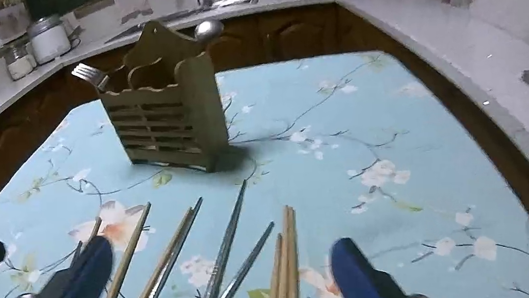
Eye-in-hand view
- estimated width of the wooden utensil holder: 6.0 in.
- viewer distance to the wooden utensil holder: 13.8 in.
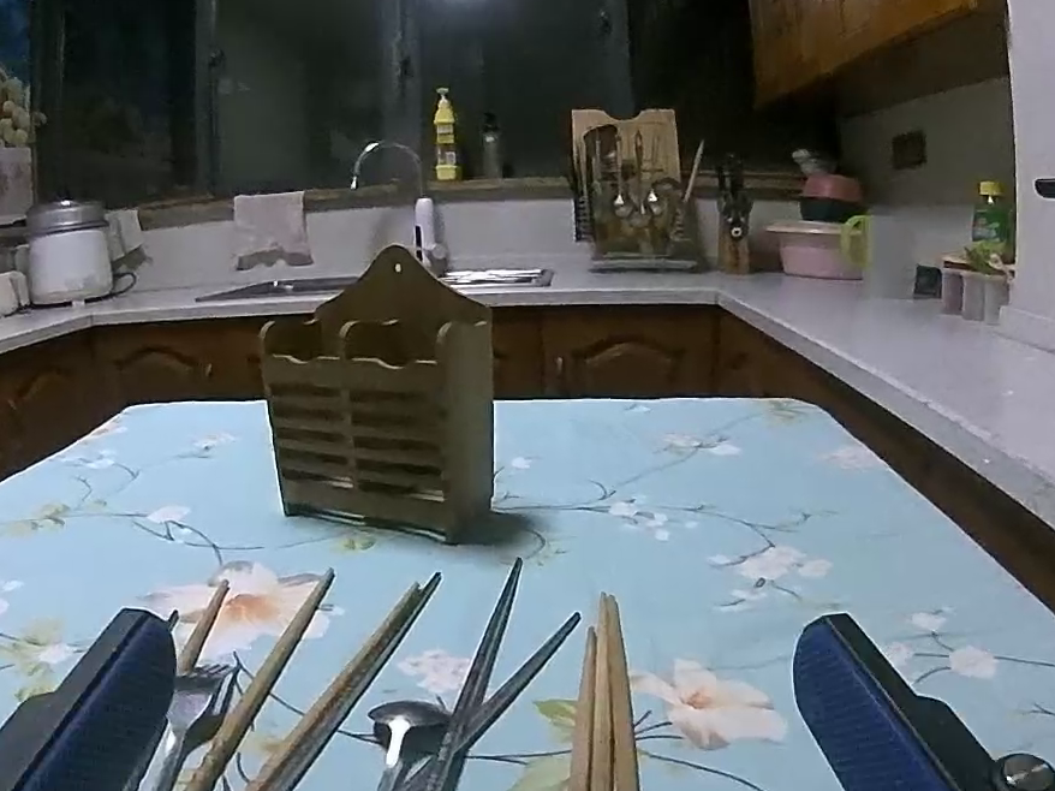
- viewer distance to the wooden utensil holder at 382,382: 18.1 in.
